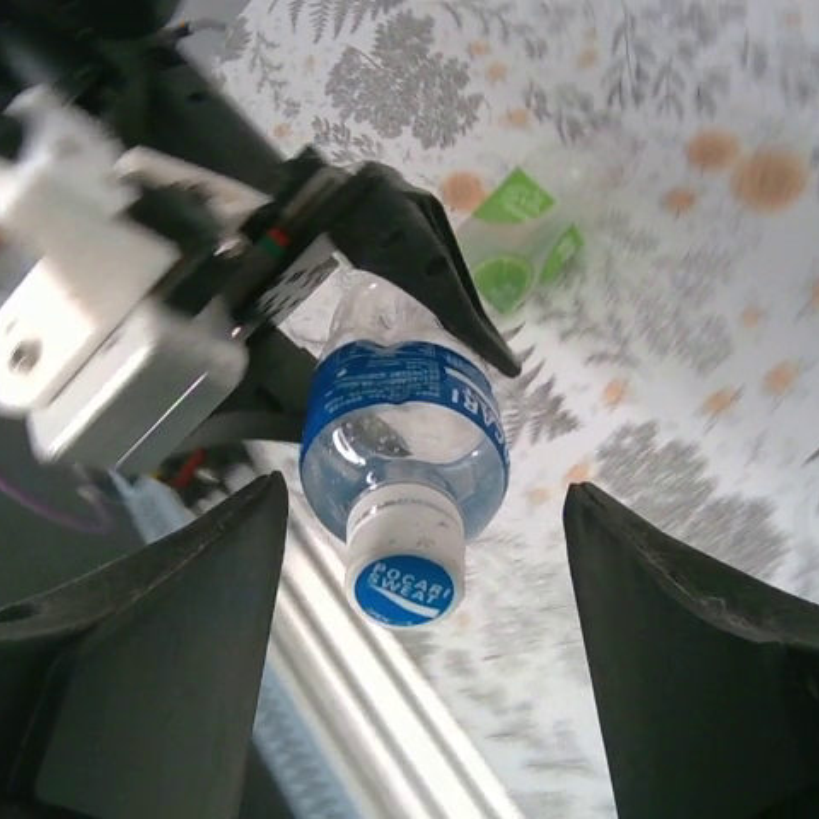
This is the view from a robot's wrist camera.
can you tell me if the green-tinted bottle at pixel (519, 231) is down or up from the cap at pixel (403, 584) in the picture?
=> Up
If the goal is clearance from the green-tinted bottle at pixel (519, 231), is the correct sideways move for the gripper right or left?
=> Left
To get to the cap at pixel (403, 584), which way along the depth axis does the green-tinted bottle at pixel (519, 231) move, closer to the camera or farther from it?
=> Closer
